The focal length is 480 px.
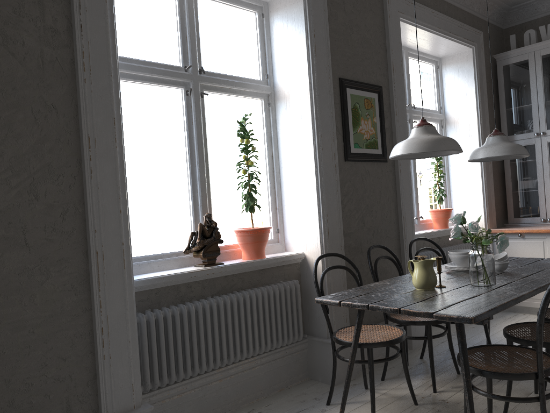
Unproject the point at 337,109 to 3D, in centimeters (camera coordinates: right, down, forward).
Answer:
(30, -70, 347)

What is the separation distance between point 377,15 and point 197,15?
153 centimetres

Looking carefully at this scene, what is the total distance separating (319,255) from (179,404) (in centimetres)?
120

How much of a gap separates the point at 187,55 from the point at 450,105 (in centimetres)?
321

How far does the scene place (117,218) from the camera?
2.29 m

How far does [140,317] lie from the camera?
2.50 metres

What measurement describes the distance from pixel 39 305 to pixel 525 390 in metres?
2.76

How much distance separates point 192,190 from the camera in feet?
10.0

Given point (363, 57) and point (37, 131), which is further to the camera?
point (363, 57)

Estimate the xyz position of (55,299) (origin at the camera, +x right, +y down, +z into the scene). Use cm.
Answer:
(-106, 41, 211)

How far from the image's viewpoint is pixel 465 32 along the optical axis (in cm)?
486

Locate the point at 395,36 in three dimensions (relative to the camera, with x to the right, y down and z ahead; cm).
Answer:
(84, -142, 399)

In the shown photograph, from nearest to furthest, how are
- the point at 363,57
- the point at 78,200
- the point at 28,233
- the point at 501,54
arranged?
1. the point at 28,233
2. the point at 78,200
3. the point at 363,57
4. the point at 501,54

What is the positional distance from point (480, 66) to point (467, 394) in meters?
3.97

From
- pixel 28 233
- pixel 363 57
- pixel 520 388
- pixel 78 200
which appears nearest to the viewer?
pixel 28 233

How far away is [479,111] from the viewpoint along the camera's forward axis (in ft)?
16.4

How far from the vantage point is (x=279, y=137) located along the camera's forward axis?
3.53 meters

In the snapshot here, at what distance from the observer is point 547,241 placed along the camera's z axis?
179 inches

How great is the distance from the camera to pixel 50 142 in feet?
6.96

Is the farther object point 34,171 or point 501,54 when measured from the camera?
point 501,54

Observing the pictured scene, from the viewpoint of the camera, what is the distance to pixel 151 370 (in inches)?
101

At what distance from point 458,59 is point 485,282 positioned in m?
3.34

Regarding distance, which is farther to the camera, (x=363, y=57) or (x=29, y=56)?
(x=363, y=57)
